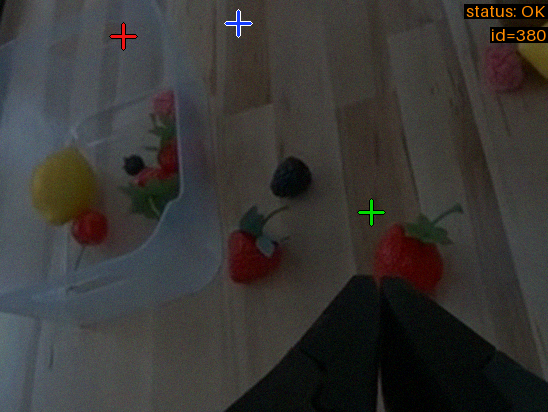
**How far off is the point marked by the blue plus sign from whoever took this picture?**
0.447 metres

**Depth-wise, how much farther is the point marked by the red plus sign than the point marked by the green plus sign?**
0.155 metres

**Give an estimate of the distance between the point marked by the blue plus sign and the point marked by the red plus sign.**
0.107 metres

